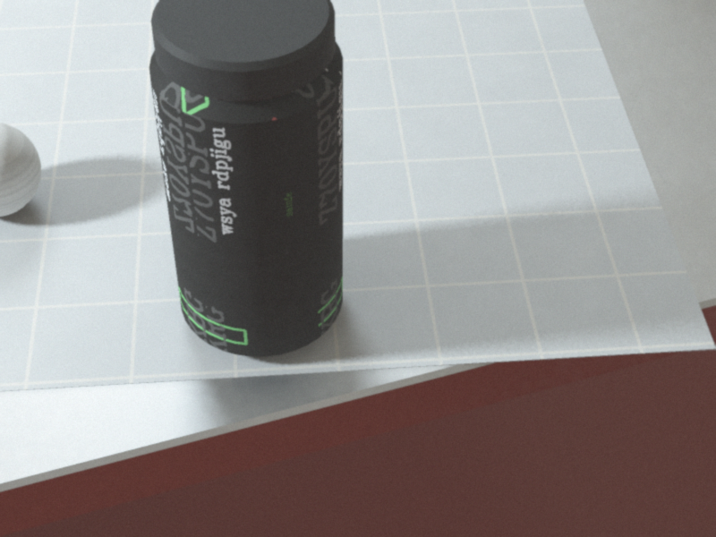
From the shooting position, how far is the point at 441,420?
131.9cm

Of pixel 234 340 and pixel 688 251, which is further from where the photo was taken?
pixel 688 251

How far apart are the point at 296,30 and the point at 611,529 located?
3.080ft

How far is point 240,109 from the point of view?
1.274ft

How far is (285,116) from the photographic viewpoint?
39.1 centimetres

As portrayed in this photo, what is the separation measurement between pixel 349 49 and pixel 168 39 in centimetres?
24.2

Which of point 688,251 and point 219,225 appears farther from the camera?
point 688,251

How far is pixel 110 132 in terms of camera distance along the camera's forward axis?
57.0cm

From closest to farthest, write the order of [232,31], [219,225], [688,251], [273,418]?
[232,31] < [219,225] < [273,418] < [688,251]

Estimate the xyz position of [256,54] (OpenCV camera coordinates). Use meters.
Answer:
(-0.031, -0.066, 0.380)

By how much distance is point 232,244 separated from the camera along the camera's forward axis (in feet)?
1.399

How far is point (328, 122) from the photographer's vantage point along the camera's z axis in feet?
1.335

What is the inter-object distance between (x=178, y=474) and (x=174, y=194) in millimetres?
108

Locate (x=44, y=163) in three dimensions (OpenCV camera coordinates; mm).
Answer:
(-140, -47, 554)

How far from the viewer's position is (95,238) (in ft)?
1.708

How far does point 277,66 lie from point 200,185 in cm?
5.5

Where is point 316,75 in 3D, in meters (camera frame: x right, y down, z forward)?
(-0.013, -0.061, 0.393)

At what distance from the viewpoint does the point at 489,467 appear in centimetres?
127.6

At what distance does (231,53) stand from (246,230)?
2.63 inches

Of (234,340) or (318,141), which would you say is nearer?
(318,141)

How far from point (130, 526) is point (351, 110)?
0.752 m

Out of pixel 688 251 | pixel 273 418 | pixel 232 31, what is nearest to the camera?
pixel 232 31

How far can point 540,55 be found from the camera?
61.6 centimetres
